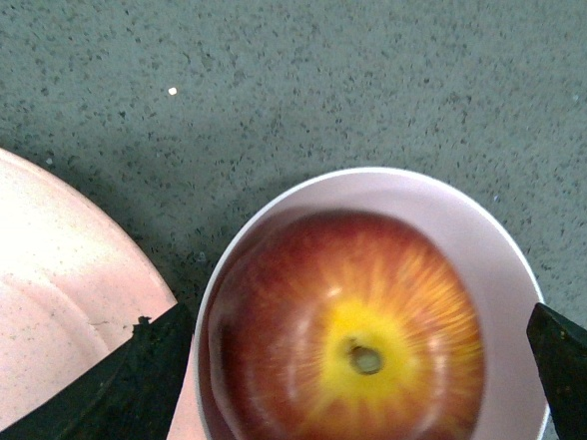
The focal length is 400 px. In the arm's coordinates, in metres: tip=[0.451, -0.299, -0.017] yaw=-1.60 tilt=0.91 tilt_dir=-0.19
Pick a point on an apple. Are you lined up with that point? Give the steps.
Apple: pixel (344, 334)
Going straight down, the gripper lands at: (358, 317)
Error right in the image ≈ -0.006 m
Error up in the image ≈ -0.006 m
Image right, in the arm's axes = (cos(yaw), sin(yaw)) = (cos(-1.60), sin(-1.60)) = (-0.029, -1.000)
Image up, in the arm's axes = (-sin(yaw), cos(yaw)) = (1.000, -0.029)
Move = error right · image right + error up · image up = -0.006 · (-0.029, -1.000) + (-0.006) · (1.000, -0.029) = (-0.006, 0.006) m
Goal = tip + move = (0.451, -0.299) + (-0.006, 0.006) = (0.445, -0.293) m
Distance to move = √((-0.006)² + 0.006²) = 0.008 m
Lined up (within 0.02 m)? 0.008 < 0.02, so yes
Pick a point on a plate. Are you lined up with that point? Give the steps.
Plate: pixel (78, 283)
Going straight down, the gripper lands at: (358, 317)
Error right in the image ≈ -0.083 m
Error up in the image ≈ 0.016 m
Image right, in the arm's axes = (cos(yaw), sin(yaw)) = (cos(-1.60), sin(-1.60)) = (-0.029, -1.000)
Image up, in the arm's axes = (-sin(yaw), cos(yaw)) = (1.000, -0.029)
Move = error right · image right + error up · image up = -0.083 · (-0.029, -1.000) + 0.016 · (1.000, -0.029) = (0.018, 0.083) m
Goal = tip + move = (0.451, -0.299) + (0.018, 0.083) = (0.469, -0.216) m
Distance to move = √(0.018² + 0.083²) = 0.085 m
Lined up (within 0.02 m)? 0.085 ≥ 0.02, so no
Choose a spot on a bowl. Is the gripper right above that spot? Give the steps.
Bowl: pixel (489, 261)
Going straight down, the gripper lands at: (358, 317)
Error right in the image ≈ 0.051 m
Error up in the image ≈ 0.025 m
Image right, in the arm's axes = (cos(yaw), sin(yaw)) = (cos(-1.60), sin(-1.60)) = (-0.029, -1.000)
Image up, in the arm's axes = (-sin(yaw), cos(yaw)) = (1.000, -0.029)
Move = error right · image right + error up · image up = 0.051 · (-0.029, -1.000) + 0.025 · (1.000, -0.029) = (0.024, -0.052) m
Goal = tip + move = (0.451, -0.299) + (0.024, -0.052) = (0.475, -0.351) m
Distance to move = √(0.024² + (-0.052)²) = 0.057 m
Lined up (within 0.02 m)? 0.057 ≥ 0.02, so no
